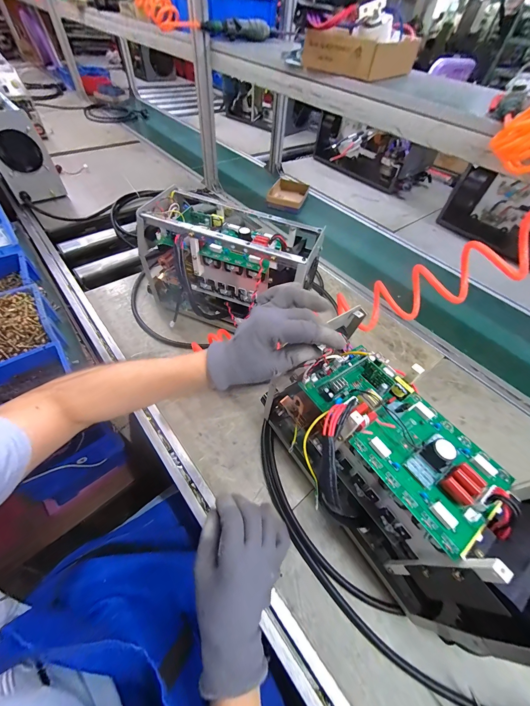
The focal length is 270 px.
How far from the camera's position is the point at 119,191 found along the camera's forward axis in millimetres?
1075

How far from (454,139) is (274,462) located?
661mm

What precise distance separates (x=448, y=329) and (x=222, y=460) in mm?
669

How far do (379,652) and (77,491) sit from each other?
0.724 metres

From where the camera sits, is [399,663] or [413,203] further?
[413,203]

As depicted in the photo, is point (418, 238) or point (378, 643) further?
point (418, 238)

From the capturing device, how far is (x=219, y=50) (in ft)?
2.659

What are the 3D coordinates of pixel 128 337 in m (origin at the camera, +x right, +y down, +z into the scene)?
(-0.313, -0.036, 0.616)

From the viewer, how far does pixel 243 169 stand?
4.333 feet

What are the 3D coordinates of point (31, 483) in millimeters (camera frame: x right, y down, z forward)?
(-477, 267, 548)

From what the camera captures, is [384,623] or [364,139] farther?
[364,139]

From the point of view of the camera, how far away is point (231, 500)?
1.001 feet

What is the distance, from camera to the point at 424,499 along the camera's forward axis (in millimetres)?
277

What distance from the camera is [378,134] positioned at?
1.143 m

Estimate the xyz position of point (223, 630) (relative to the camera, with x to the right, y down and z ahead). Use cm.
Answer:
(-4.0, 26.3, 25.3)

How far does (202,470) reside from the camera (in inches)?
17.96

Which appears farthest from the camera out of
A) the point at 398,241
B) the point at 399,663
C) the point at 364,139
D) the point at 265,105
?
the point at 265,105

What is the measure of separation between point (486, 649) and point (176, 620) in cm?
36.0

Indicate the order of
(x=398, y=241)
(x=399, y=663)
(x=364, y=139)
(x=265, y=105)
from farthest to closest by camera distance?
(x=265, y=105), (x=364, y=139), (x=398, y=241), (x=399, y=663)

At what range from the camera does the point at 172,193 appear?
54.0cm

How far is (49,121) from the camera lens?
152.8 centimetres

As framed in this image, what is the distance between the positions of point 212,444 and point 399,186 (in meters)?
1.341

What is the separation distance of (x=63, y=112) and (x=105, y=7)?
0.689 metres
